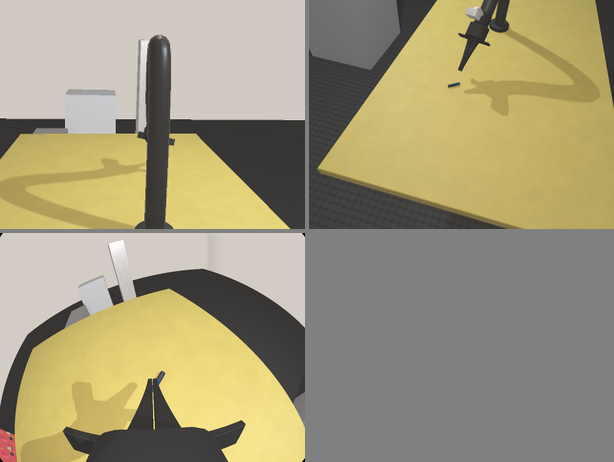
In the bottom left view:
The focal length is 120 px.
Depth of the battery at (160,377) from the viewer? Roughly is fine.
That's 0.22 m.

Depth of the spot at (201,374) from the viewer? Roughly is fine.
That's 0.22 m.

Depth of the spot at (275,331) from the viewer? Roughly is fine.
That's 1.35 m.

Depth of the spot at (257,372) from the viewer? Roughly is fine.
That's 0.19 m.

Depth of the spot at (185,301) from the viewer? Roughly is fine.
That's 0.42 m.

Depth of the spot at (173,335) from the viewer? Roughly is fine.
That's 0.30 m.

